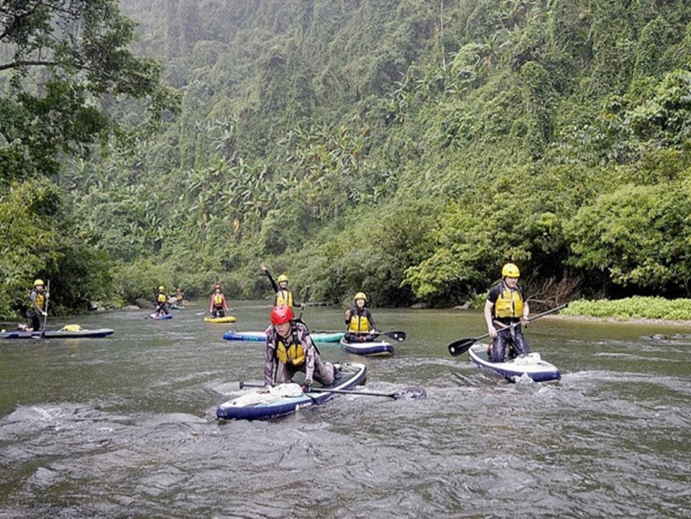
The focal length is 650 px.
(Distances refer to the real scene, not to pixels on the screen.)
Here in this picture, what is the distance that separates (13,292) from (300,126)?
209 ft

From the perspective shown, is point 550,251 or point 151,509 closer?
point 151,509

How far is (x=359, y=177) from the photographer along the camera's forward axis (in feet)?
206

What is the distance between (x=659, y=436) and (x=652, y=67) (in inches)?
1644

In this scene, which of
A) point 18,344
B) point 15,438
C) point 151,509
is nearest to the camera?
point 151,509

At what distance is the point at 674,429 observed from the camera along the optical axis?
6568mm

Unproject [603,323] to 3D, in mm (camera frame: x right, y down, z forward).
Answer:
(7635, 1905, 19240)

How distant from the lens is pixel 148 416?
769 centimetres

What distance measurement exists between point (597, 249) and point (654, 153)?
23.6 feet

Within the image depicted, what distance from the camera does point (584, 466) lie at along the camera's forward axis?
540 centimetres

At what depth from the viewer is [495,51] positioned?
194ft

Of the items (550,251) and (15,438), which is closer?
(15,438)

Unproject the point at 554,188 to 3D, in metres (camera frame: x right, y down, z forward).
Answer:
(9.43, -3.21, 29.26)

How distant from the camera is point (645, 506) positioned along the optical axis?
4473 millimetres

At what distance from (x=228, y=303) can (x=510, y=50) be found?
32.0 m

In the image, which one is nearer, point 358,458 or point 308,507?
point 308,507

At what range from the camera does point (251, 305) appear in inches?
1641

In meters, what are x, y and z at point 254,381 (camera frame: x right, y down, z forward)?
(-1.35, 1.80, 9.65)

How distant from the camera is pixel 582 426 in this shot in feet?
22.3

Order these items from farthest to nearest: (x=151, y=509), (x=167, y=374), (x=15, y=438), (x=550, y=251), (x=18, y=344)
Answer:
(x=550, y=251)
(x=18, y=344)
(x=167, y=374)
(x=15, y=438)
(x=151, y=509)

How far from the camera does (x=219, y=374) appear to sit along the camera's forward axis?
11082 mm

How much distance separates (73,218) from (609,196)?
72.8ft

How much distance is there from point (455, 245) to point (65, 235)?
1700 cm
